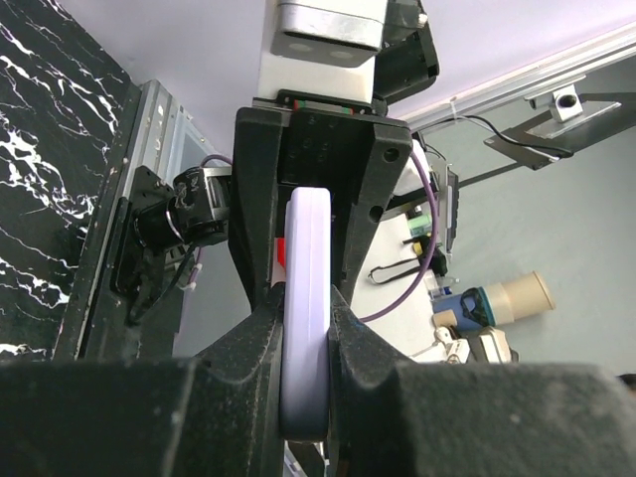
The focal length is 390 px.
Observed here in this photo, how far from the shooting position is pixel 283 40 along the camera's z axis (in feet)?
0.524

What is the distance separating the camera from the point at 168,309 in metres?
0.513

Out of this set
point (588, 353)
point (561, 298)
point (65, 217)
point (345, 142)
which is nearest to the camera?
point (345, 142)

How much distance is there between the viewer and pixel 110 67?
0.558 m

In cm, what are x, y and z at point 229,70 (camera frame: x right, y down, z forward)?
(-13.5, -28.4, 64.1)

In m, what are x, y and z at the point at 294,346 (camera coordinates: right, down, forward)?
(-0.004, 0.027, 0.101)

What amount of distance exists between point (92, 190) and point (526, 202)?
2834 millimetres

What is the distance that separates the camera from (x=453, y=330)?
7.389 ft

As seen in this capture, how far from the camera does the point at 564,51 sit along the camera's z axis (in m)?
0.666

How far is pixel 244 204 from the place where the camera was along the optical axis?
0.193 metres

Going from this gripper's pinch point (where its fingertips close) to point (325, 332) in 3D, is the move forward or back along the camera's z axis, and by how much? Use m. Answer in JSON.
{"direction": "back", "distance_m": 0.046}

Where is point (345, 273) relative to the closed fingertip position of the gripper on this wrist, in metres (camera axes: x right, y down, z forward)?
(0.020, -0.001, 0.060)

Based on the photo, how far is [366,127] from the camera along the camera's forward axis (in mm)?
193

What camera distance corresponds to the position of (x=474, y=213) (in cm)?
280.6

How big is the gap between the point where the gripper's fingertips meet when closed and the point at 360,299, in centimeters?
235.2

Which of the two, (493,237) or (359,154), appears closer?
(359,154)

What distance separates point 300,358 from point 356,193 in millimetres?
121

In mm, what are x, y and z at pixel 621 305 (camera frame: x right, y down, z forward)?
(1724, 354, 2130)

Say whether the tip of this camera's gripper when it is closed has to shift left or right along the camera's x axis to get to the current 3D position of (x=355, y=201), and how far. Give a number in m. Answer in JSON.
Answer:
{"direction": "right", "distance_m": 0.025}

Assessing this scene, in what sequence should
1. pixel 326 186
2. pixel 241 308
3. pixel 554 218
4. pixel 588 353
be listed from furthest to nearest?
pixel 554 218, pixel 588 353, pixel 241 308, pixel 326 186

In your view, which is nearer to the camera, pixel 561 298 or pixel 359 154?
pixel 359 154

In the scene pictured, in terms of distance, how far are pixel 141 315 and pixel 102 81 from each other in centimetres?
32.8

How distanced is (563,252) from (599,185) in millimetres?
549

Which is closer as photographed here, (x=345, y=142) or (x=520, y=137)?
(x=345, y=142)

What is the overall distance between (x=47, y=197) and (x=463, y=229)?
274.1 centimetres

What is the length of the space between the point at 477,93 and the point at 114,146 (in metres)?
0.614

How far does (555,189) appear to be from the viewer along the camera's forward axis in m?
2.629
